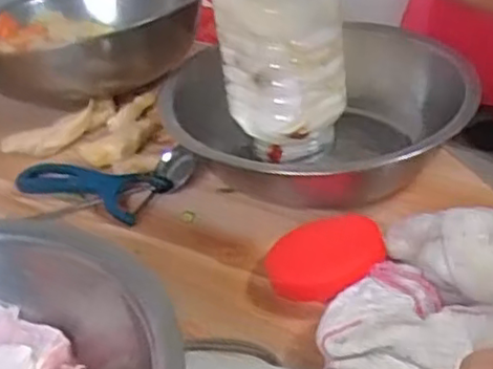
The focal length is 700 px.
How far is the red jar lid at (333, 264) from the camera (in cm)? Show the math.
Edges: (275, 292), (376, 222)
True size ≈ 8.9 cm
Size in the image = √((376 − 275)² + (292 − 222)²) = 123 px
Depth = focal length × true size / size in the image = 700 × 8.9 / 123 = 50.7 cm
